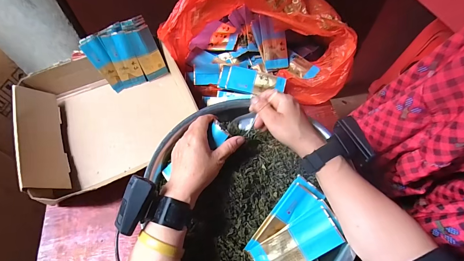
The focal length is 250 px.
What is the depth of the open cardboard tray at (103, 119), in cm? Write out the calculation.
Edges: (15, 154), (195, 103)
Real size ≈ 41.5 cm
Size in pixels = √((195 − 15)² + (154 − 103)²) = 187 px
Distance from the camera = focal length × real size / size in pixels = 250 × 41.5 / 187 = 55.5 cm
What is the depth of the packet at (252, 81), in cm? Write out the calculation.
Edges: (219, 76), (284, 88)
Real size ≈ 14.9 cm
Size in pixels = √((284 − 219)² + (88 − 76)²) = 66 px
Distance from the camera = focal length × real size / size in pixels = 250 × 14.9 / 66 = 56.4 cm
